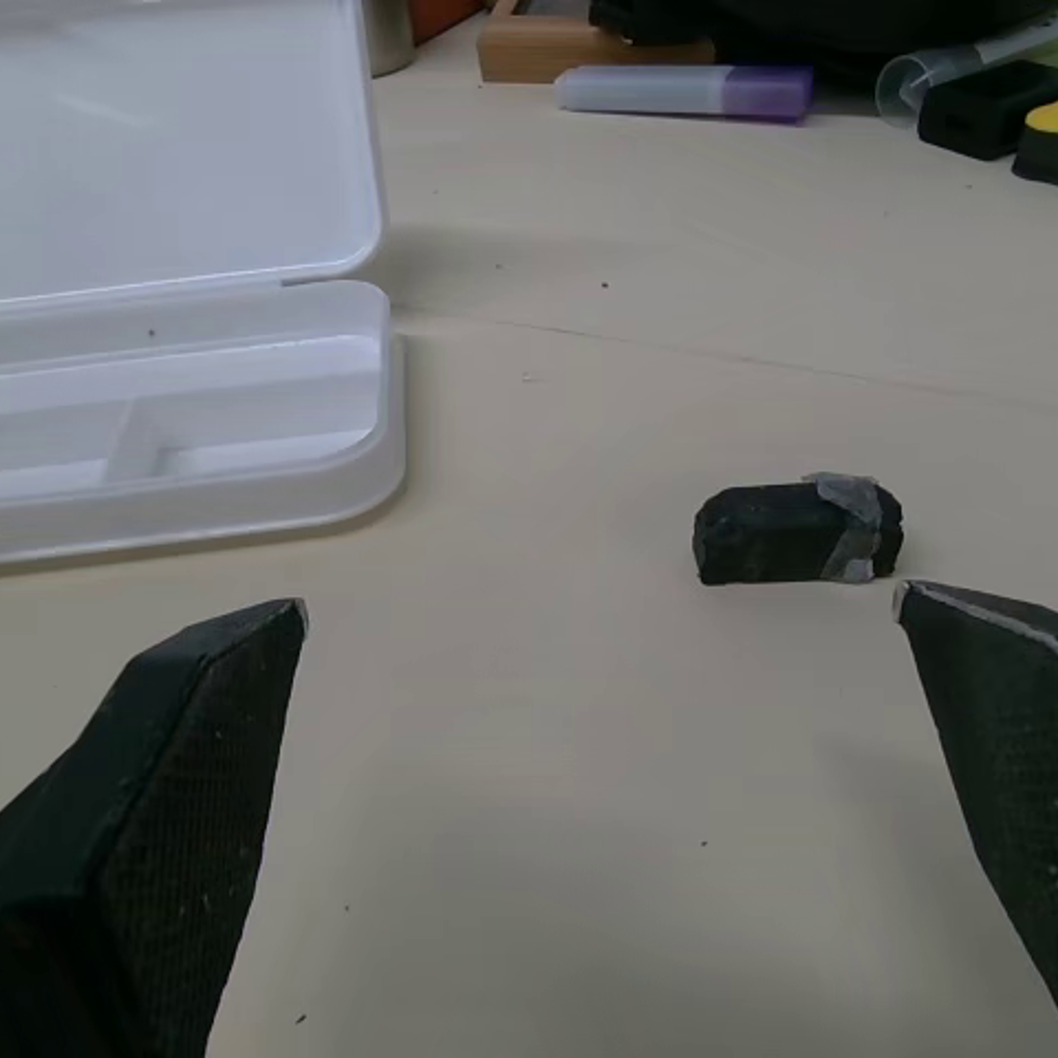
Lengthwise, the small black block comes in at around 4 centimeters.
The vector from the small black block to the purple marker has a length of 29 centimeters.
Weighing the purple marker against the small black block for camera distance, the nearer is the small black block.
